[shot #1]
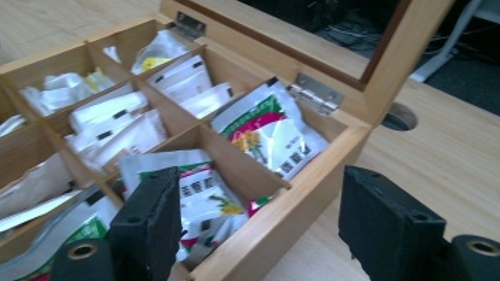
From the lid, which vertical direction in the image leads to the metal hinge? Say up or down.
Down.
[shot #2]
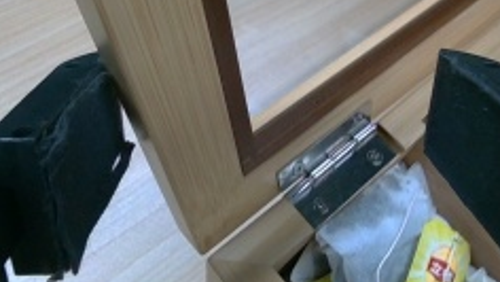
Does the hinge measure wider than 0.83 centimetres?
Yep.
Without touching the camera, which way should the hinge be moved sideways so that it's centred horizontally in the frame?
Left.
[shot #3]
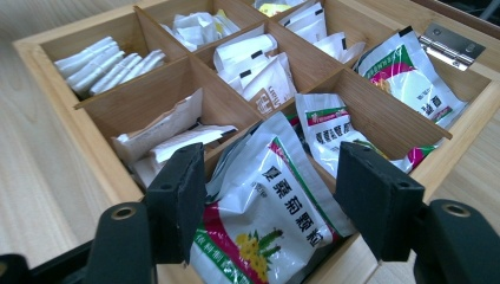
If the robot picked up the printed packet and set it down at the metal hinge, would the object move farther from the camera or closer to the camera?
Farther.
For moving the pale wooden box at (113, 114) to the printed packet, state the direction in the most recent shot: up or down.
Down.
